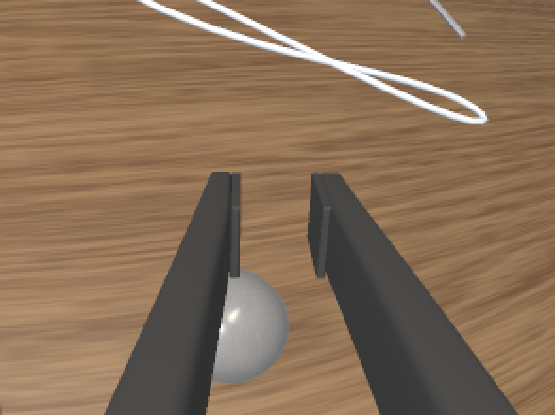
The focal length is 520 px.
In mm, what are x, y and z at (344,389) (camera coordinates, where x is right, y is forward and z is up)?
(27, 193, -71)

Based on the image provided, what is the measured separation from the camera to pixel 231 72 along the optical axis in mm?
265

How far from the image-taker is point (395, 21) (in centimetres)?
33.1

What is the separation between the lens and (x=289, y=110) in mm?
261

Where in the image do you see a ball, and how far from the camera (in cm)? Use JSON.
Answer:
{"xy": [250, 329], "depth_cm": 15.6}

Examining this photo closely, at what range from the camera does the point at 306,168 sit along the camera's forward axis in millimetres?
244

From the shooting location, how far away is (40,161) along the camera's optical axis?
208 millimetres

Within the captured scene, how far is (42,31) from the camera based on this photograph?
0.247 m

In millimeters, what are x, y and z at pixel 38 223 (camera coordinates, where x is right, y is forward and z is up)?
(-95, 193, -9)

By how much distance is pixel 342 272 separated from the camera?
0.341 ft

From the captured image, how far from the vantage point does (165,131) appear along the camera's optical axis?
0.768 ft
